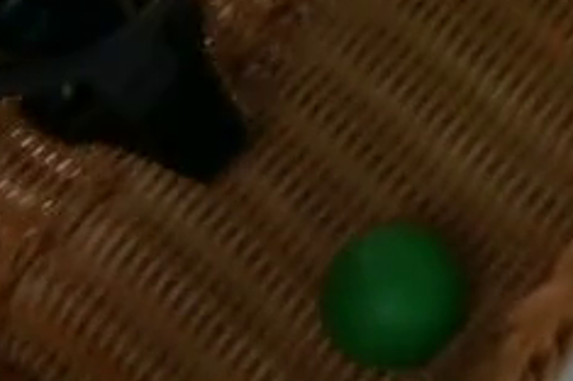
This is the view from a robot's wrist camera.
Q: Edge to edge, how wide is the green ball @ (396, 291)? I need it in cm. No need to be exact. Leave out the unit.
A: 4
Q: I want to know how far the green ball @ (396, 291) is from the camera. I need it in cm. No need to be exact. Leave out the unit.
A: 45
